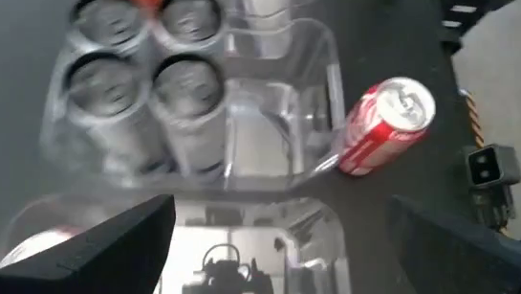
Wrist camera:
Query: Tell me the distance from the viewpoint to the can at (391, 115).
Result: 27.7 cm
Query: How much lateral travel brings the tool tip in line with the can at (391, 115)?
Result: right 11.0 cm
